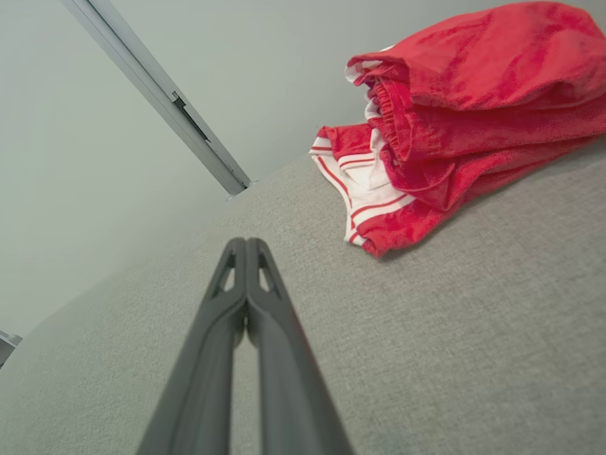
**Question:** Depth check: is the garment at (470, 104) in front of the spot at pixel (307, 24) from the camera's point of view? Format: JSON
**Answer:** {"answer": true}

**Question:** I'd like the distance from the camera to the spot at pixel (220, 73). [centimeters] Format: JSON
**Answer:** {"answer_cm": 64.2}

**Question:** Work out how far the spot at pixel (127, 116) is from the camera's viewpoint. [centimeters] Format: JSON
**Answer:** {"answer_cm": 66.2}

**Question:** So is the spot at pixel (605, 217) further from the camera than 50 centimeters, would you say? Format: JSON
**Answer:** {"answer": false}

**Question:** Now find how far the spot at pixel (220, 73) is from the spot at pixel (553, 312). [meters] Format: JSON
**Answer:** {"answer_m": 0.642}

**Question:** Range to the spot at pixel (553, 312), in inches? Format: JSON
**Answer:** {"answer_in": 7.2}

